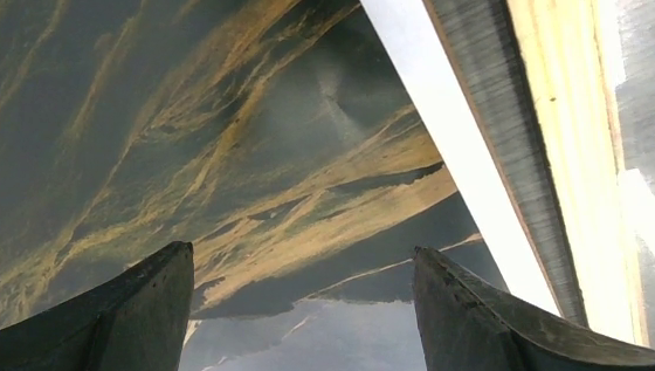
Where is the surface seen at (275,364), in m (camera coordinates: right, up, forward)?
(-0.025, -0.087, 0.243)

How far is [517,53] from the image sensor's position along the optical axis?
126mm

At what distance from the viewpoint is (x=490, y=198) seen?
160 millimetres

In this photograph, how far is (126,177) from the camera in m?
0.169

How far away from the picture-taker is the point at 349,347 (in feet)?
0.742

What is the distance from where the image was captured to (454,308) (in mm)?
107

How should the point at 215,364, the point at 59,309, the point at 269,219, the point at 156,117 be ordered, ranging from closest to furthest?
the point at 59,309
the point at 156,117
the point at 269,219
the point at 215,364

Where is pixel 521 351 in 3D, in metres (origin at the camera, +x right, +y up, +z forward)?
(0.029, -0.025, 0.076)

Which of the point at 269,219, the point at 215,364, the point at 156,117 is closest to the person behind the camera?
the point at 156,117

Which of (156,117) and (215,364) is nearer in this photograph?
(156,117)

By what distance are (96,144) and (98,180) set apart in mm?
16

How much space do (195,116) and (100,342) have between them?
8.2 cm

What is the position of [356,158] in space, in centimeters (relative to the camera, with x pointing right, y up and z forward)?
(0.9, 0.8, 15.5)

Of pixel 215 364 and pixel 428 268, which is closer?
pixel 428 268

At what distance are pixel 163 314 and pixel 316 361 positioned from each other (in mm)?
136

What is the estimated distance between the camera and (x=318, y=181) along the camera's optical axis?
0.163 metres

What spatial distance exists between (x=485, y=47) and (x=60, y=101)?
12.3 cm

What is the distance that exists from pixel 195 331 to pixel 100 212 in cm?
7.8

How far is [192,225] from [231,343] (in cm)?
7.9

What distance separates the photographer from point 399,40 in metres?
0.128

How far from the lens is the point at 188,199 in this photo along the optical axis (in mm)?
173

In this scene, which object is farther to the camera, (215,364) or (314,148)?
(215,364)

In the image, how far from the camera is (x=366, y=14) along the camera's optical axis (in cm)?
12.4
